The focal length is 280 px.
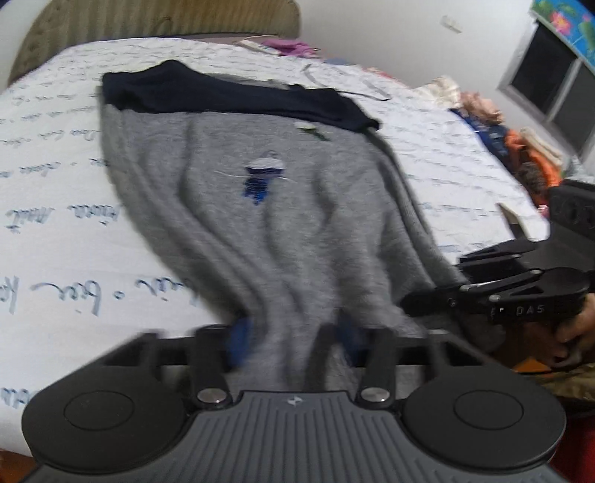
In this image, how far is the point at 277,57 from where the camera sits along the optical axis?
72.6 cm

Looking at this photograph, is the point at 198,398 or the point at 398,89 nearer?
the point at 198,398

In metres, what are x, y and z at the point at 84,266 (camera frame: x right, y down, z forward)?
(-0.123, 0.012, 0.130)

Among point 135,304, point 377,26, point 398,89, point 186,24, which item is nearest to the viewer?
point 135,304

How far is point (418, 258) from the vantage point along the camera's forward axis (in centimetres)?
20.8

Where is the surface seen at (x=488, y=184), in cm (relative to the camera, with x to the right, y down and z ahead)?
(43.7, -14.0, 50.7)

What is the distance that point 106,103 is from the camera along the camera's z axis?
0.235 metres

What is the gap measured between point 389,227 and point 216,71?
461 millimetres

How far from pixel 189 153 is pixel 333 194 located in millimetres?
135

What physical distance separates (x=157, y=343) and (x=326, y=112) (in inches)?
16.60

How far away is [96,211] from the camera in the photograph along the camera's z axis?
6.22 inches

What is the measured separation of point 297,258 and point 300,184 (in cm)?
8.8

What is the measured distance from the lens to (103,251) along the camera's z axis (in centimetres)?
14.1

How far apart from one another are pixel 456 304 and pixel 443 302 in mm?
10

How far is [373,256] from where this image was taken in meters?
0.210

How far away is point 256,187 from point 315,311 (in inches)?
4.54

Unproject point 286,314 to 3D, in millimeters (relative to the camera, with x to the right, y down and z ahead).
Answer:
(-4, 36, 147)

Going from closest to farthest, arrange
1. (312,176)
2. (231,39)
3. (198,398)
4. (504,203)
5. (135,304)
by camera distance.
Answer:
(198,398) → (135,304) → (312,176) → (504,203) → (231,39)

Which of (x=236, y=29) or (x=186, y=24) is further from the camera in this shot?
(x=236, y=29)

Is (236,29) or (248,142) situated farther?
(236,29)

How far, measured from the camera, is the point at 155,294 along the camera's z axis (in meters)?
0.137

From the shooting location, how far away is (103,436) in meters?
0.038

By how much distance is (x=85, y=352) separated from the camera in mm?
102
